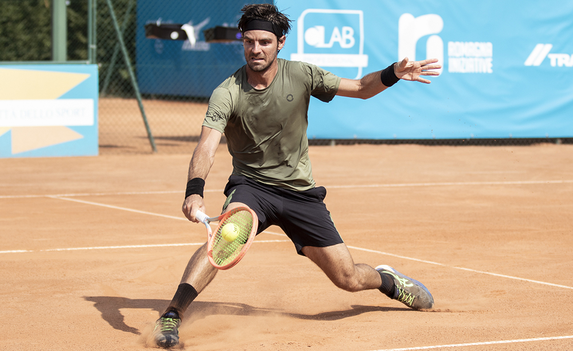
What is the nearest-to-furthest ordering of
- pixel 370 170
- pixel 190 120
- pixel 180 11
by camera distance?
pixel 370 170 < pixel 190 120 < pixel 180 11

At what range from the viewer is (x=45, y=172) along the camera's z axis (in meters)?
10.9

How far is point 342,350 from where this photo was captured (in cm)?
375

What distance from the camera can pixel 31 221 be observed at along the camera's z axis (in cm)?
743

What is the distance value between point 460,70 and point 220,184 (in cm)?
659

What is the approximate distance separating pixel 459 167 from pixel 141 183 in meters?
5.53

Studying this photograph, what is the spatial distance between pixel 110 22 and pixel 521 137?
61.1 feet

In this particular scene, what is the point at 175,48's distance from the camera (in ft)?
86.7

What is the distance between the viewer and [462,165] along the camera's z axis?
40.0 ft

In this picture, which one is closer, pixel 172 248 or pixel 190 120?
pixel 172 248

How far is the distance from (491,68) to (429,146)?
206cm

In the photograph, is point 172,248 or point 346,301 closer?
point 346,301

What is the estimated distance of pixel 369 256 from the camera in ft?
19.7

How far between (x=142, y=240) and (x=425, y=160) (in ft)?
24.2

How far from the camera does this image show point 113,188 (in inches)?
379

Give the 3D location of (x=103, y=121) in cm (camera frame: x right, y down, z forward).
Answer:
(-514, -151, 1908)

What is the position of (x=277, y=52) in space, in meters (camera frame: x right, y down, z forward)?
(-0.06, -0.75, 4.16)

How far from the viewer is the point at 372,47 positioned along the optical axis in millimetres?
13766

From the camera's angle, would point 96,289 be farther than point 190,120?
No

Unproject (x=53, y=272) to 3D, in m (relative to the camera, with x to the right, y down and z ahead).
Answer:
(-1.88, 0.78, 5.47)

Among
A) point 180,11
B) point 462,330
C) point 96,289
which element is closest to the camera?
point 462,330

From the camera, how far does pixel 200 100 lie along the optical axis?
26.2m

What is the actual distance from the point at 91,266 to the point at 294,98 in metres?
2.57
